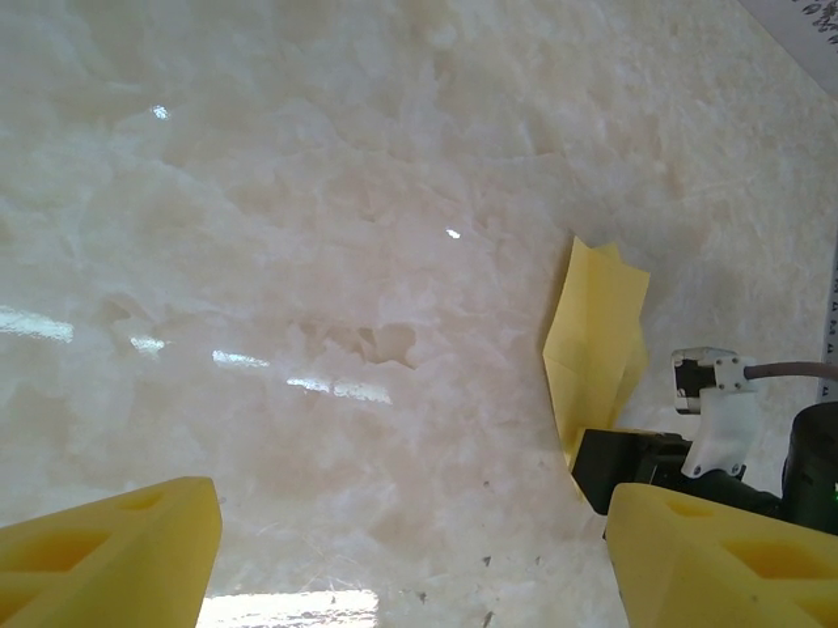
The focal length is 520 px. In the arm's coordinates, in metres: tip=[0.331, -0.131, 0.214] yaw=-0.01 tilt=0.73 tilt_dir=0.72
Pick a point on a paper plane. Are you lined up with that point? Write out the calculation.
Paper plane: at (596, 334)
Where the gripper would land, going straight down: (194, 385)
Error right in the image ≈ 0.293 m
Error up in the image ≈ 0.024 m
Image right, in the arm's axes = (cos(yaw), sin(yaw)) = (cos(-0.01), sin(-0.01)) = (1.000, -0.010)
Image up, in the arm's axes = (-sin(yaw), cos(yaw)) = (0.010, 1.000)
Move = error right · image right + error up · image up = 0.293 · (1.000, -0.010) + 0.024 · (0.010, 1.000) = (0.293, 0.021) m
Target = tip + move = (0.331, -0.131) + (0.293, 0.021) = (0.624, -0.110) m
Distance to move = √(0.293² + 0.021²) = 0.294 m
Lined up (within 0.02 m)? 0.294 ≥ 0.02, so no
